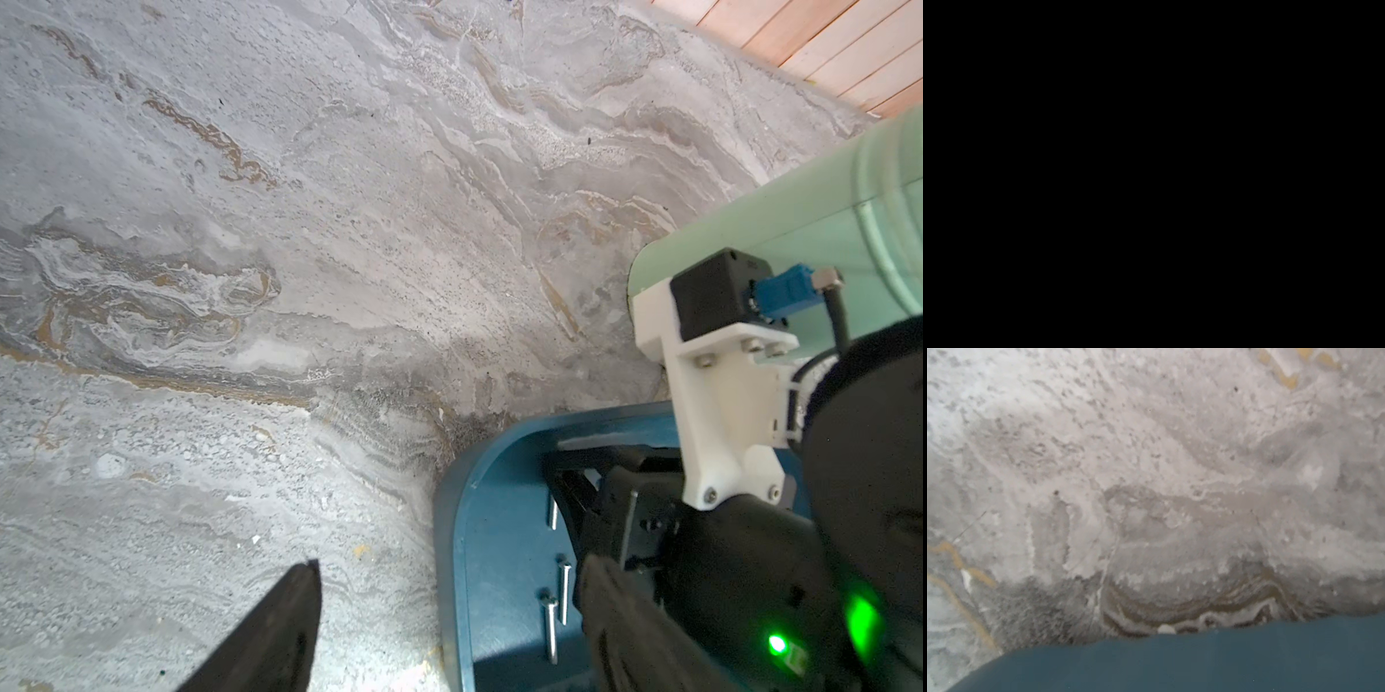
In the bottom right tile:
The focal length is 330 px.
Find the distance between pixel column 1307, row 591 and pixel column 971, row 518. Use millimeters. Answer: 101 millimeters
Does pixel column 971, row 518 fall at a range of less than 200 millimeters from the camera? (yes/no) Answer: Yes
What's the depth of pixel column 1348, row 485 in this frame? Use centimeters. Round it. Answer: 8 centimeters
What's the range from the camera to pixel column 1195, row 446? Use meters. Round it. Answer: 0.09 meters
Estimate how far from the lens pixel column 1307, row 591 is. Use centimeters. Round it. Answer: 9 centimeters
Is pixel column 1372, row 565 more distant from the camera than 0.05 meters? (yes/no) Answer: Yes
